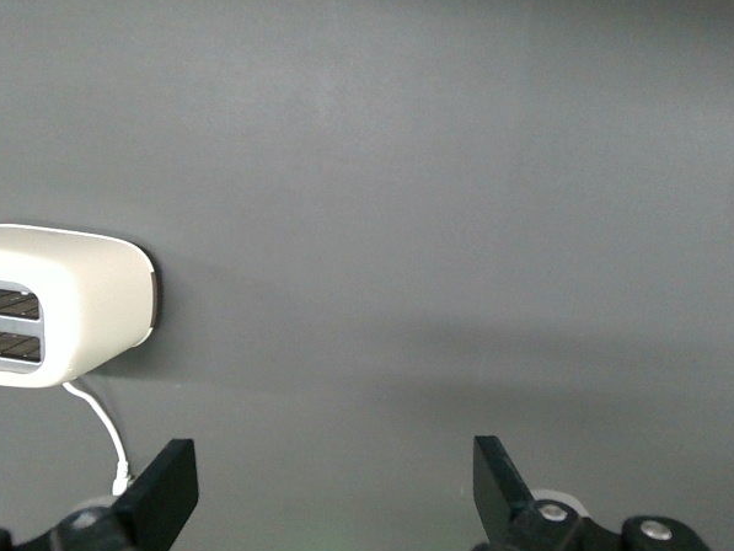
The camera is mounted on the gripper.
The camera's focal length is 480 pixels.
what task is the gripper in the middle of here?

unclear, gripper is open and holding nothing

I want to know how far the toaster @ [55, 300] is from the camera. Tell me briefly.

Its depth is about 42.7 centimeters.

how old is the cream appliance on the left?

Can't tell its age from the photo.

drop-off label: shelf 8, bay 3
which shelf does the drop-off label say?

shelf 8

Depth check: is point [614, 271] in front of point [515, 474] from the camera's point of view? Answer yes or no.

No.

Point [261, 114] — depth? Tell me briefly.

Maybe 54.2 centimeters.

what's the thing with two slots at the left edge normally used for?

toasting bread

